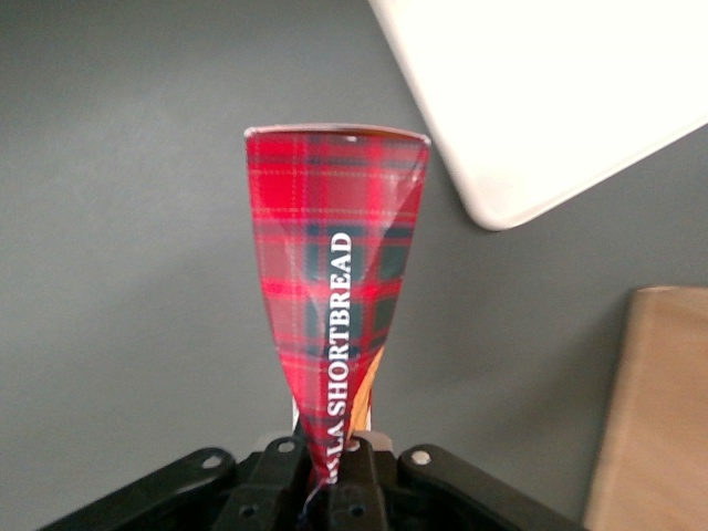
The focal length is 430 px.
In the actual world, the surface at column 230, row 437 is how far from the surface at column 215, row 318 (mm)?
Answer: about 118 millimeters
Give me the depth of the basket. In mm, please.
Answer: I'd need a view that shows the basket, and this one doesn't.
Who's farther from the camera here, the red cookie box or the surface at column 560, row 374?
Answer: the surface at column 560, row 374
